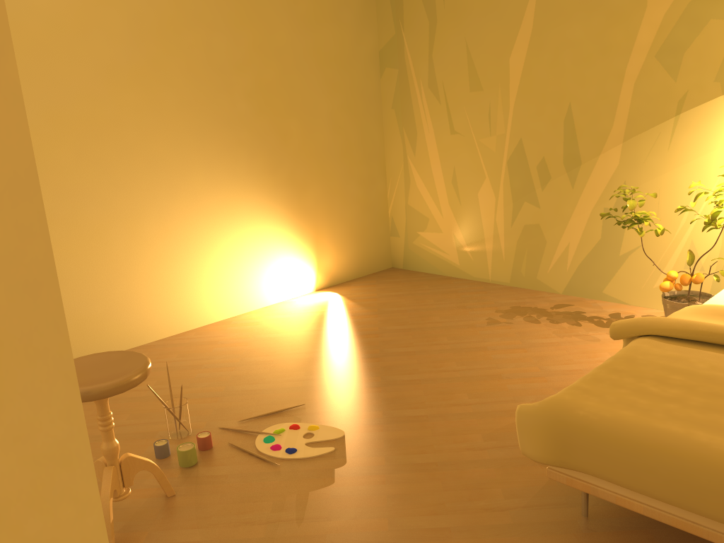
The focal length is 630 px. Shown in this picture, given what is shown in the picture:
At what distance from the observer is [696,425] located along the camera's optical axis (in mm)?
1683

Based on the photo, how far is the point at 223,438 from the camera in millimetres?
2692

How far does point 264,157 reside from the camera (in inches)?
174

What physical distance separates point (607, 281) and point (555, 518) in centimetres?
243

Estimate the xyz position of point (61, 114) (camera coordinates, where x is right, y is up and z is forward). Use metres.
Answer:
(-1.66, 0.87, 3.46)

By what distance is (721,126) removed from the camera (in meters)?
3.44

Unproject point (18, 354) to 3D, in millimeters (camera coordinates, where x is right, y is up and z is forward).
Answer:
(-123, -30, 225)

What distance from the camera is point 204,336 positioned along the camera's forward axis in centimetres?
402

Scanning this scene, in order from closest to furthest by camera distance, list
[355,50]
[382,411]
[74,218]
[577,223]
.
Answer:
[382,411], [74,218], [577,223], [355,50]

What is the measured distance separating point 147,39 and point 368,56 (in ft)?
6.11

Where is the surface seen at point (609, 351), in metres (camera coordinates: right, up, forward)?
(1.31, -0.42, 3.32)

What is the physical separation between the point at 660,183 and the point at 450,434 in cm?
218

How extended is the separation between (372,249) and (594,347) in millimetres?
2325

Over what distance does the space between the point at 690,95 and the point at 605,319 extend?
1361 millimetres

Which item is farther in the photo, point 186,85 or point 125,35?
point 186,85

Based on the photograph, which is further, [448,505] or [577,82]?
[577,82]

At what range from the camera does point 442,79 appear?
15.4 ft

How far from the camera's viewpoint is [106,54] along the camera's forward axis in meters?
3.59

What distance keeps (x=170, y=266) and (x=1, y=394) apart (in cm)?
396

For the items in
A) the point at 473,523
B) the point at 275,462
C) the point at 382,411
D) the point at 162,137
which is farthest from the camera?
the point at 162,137

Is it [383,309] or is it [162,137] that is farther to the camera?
[383,309]

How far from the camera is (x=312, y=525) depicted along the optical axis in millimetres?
2063

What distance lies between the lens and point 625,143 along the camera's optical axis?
3830 millimetres
